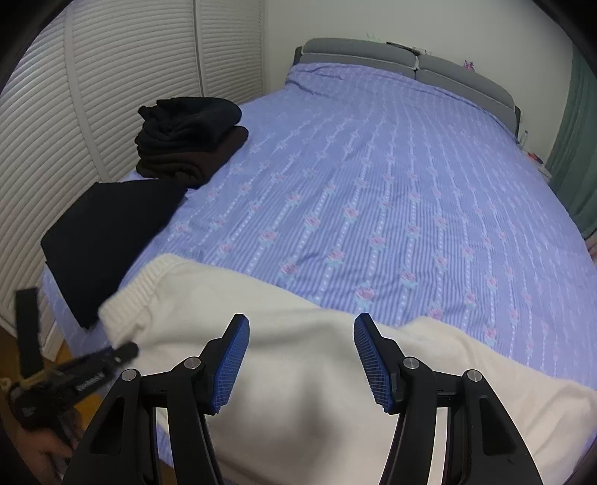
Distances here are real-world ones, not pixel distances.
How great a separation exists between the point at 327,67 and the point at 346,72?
143mm

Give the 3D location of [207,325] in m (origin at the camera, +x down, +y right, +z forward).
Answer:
(0.068, -0.088, 0.208)

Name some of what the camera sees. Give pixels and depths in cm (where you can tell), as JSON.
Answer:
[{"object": "flat folded black garment", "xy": [104, 231], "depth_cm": 29.9}, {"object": "grey headboard", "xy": [410, 63]}, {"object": "purple striped floral cover", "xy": [373, 186], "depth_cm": 40.4}]

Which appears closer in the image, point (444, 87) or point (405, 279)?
point (405, 279)

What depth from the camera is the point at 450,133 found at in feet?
2.277

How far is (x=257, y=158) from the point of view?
1.560ft

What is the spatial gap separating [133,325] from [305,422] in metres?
0.212

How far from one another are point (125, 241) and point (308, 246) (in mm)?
299

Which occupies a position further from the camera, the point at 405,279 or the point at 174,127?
the point at 174,127

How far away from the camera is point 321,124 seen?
24.01 inches

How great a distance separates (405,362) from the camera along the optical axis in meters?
0.073

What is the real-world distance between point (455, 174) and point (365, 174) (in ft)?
0.922

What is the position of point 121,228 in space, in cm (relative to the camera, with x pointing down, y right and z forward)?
(-4.8, -29.9, 30.7)

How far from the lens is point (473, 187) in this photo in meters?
0.442

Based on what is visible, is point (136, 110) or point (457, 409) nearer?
point (457, 409)

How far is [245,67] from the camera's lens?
62.46 inches

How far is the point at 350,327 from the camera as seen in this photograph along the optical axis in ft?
0.665

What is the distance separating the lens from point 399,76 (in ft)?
3.759
